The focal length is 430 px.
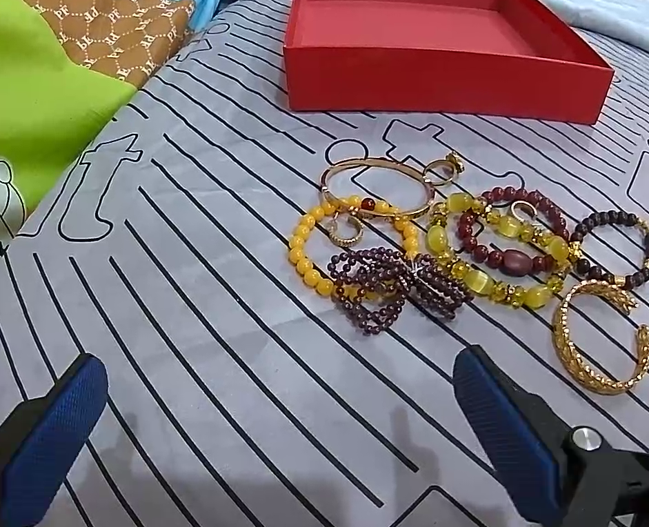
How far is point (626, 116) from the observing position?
11.16 inches

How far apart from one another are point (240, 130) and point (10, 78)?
0.648 feet

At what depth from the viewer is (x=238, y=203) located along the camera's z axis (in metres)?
0.223

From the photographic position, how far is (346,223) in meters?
0.216

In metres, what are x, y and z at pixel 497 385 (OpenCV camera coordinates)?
(0.043, 0.030, 0.095)

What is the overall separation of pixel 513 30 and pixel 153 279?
0.427 metres

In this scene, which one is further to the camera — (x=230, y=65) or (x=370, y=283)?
(x=230, y=65)

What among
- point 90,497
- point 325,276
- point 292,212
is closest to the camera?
point 90,497

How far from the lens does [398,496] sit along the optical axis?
13.8 cm

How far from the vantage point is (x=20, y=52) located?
246mm

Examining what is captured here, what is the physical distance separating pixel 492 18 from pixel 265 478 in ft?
1.561

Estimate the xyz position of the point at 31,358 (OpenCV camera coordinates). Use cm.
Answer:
(-13.7, 4.9, 16.4)

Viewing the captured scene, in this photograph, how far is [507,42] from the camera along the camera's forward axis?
13.88 inches

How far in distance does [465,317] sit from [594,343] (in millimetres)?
69

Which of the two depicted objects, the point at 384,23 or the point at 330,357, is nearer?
the point at 330,357

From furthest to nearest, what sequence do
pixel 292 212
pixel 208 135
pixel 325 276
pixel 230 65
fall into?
pixel 230 65
pixel 208 135
pixel 292 212
pixel 325 276

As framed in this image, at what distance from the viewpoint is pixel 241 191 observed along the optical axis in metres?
0.228

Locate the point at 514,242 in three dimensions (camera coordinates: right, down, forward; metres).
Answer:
(0.101, -0.009, 0.209)

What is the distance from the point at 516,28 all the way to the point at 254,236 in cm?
37.6

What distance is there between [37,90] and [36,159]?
0.060 meters

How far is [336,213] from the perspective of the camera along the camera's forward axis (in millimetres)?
219

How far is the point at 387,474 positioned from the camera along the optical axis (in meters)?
0.144
